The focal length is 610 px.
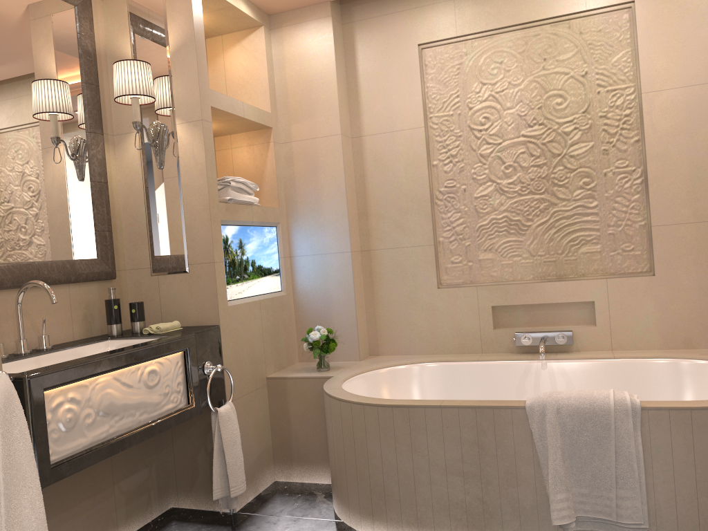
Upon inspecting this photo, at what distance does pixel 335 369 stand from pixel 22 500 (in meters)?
2.15

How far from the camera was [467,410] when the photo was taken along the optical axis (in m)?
2.24

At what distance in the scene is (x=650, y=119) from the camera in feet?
9.64

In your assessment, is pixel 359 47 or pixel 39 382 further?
pixel 359 47

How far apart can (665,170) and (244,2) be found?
2.26m

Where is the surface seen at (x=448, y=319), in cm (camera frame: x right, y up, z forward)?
(51, -29, 332)

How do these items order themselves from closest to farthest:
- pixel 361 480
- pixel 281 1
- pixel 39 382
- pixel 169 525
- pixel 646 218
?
pixel 39 382
pixel 361 480
pixel 169 525
pixel 646 218
pixel 281 1

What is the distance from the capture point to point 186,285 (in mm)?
2811

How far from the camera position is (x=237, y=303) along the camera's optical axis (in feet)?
9.55

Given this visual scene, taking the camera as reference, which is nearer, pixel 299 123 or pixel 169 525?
pixel 169 525

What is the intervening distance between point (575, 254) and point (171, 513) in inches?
91.2

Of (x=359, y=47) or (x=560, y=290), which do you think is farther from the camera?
(x=359, y=47)

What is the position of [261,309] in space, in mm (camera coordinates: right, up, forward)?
(-470, -224, 3123)

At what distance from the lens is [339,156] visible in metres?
3.33

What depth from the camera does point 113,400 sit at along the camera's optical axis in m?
2.07

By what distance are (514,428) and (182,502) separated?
1627mm

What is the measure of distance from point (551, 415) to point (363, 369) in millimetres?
1188

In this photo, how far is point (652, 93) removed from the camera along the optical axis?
2.93 m

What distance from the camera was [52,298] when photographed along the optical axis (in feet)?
7.24

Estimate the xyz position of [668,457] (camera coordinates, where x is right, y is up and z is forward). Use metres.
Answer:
(1.03, -0.63, 2.02)

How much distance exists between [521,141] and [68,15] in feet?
7.27

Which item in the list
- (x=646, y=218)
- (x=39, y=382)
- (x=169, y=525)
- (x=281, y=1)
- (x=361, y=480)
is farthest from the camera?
(x=281, y=1)

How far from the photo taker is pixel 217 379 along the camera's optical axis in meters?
2.70
